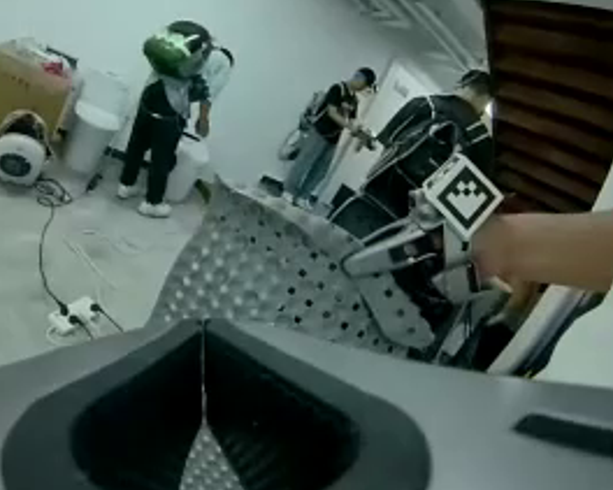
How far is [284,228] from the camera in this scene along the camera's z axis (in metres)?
0.440

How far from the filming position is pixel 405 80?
4.029 metres

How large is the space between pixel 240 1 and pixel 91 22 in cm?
134.8

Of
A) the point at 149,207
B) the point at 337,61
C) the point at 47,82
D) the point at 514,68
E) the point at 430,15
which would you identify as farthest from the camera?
the point at 337,61

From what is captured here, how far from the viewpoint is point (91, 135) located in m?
2.035

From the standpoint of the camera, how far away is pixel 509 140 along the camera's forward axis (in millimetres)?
3310

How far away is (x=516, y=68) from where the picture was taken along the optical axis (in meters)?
2.638

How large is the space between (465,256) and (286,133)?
3489 millimetres

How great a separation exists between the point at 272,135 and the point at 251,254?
3.361 m

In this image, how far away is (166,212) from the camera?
93.68 inches

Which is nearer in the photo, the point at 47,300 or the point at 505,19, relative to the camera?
the point at 47,300

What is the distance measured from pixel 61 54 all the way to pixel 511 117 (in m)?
3.926

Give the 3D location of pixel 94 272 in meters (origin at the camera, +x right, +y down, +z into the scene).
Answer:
(-0.969, 0.172, 1.464)

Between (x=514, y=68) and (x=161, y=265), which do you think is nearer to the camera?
(x=161, y=265)

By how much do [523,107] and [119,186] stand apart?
136.50 inches

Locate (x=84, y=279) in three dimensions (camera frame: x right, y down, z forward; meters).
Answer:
(-0.969, 0.200, 1.391)

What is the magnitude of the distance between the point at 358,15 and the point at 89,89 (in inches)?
114.83

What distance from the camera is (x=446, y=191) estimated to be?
0.401 metres

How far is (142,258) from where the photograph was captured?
5.984 ft

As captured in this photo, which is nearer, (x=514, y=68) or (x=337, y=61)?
(x=514, y=68)

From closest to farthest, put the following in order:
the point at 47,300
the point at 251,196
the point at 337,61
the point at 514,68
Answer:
the point at 251,196, the point at 47,300, the point at 514,68, the point at 337,61

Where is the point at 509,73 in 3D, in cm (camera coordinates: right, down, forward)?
(181.7, -133.7, 274.6)

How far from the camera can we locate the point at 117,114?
2.331 m
